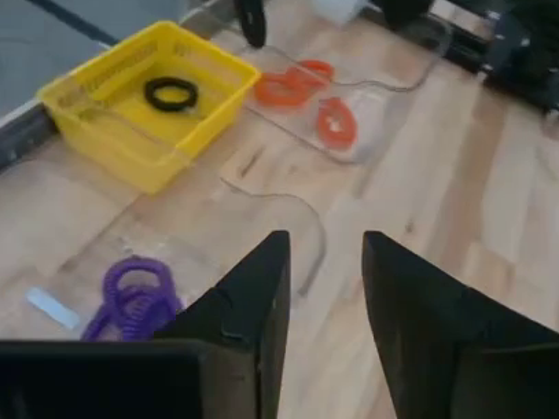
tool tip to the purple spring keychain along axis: 0.144 metres.
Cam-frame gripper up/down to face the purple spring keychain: Down.
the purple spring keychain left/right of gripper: Left.
